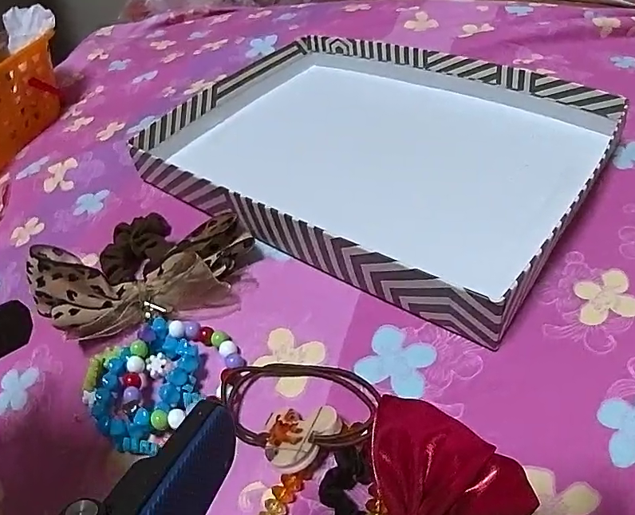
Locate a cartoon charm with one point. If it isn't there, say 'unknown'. (293, 418)
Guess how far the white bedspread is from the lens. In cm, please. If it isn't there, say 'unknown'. unknown
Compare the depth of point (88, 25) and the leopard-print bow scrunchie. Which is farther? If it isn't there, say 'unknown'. point (88, 25)
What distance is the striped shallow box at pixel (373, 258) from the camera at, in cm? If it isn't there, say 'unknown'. 23.0 cm
